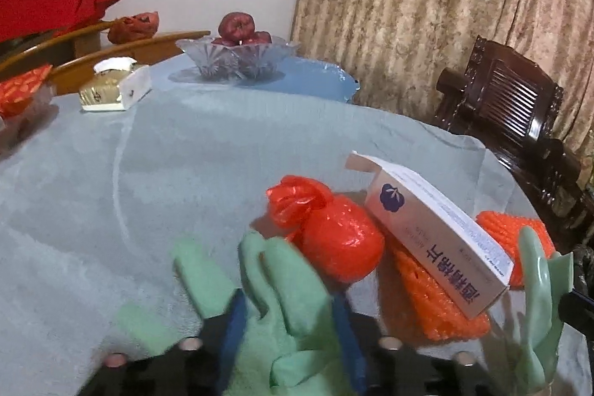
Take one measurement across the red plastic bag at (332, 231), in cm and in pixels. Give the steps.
True size: about 7.8 cm
Opposite edges: (282, 178), (371, 271)
Size in pixels = sqrt((371 - 282)^2 + (271 - 178)^2) = 129 px
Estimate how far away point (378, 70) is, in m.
1.684
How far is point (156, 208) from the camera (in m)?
0.179
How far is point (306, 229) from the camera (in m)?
0.143
